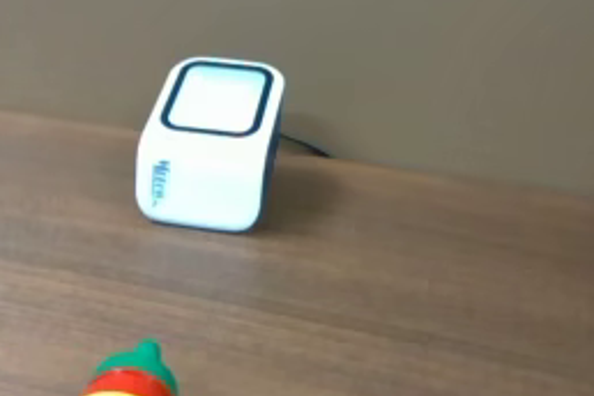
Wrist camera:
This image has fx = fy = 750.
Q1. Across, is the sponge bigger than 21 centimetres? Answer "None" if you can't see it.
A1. None

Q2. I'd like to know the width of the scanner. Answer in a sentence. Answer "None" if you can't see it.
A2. The span of the scanner from edge to edge is 9.4 centimetres.

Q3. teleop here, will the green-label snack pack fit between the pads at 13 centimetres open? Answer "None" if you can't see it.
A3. None

